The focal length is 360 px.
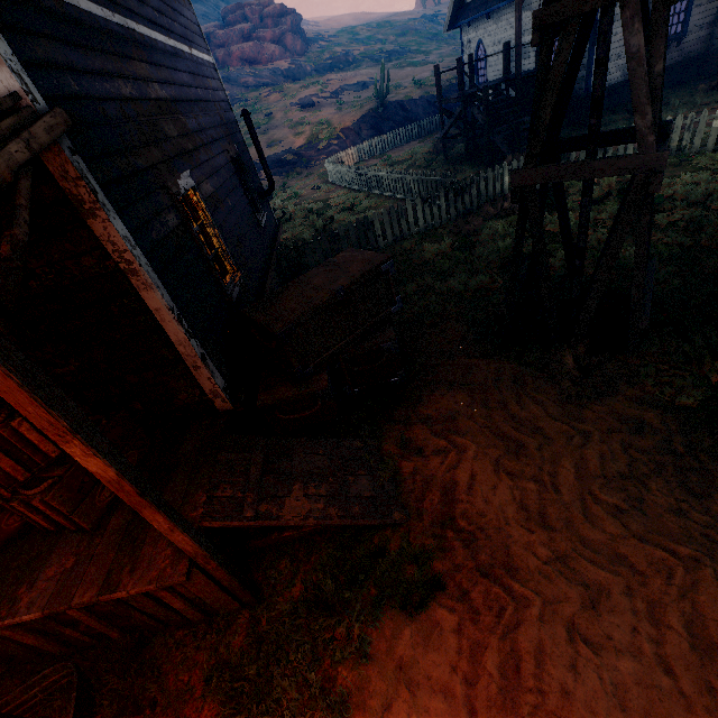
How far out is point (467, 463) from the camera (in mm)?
3814

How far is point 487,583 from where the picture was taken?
3113 mm

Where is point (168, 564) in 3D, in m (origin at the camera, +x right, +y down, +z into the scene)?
(-1.59, 1.72, 3.00)

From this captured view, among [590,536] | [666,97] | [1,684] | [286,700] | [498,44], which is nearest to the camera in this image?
[286,700]

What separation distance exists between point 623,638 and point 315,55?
55957 mm

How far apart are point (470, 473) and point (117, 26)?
657 cm

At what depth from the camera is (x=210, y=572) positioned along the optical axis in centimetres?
309

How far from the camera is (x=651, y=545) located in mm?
3086

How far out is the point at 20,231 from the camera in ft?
6.86

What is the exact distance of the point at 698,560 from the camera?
2934 mm

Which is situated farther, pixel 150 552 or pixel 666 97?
pixel 666 97

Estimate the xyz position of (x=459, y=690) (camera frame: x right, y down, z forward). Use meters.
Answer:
(0.75, 2.48, 2.68)

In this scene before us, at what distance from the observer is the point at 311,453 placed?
410cm

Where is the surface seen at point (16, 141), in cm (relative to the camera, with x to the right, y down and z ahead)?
(-211, -134, 221)

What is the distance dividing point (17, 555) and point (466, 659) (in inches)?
166

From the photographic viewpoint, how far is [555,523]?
3.37 metres

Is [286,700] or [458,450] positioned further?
[458,450]

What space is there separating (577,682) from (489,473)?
163 cm

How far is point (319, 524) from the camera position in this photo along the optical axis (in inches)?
135

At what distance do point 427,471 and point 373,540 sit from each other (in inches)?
35.6

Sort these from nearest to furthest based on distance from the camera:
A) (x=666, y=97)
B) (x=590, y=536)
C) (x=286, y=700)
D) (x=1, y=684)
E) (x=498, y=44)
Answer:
(x=286, y=700) → (x=590, y=536) → (x=1, y=684) → (x=666, y=97) → (x=498, y=44)

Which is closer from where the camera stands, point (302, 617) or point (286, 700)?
point (286, 700)

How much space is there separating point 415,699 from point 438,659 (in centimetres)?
31
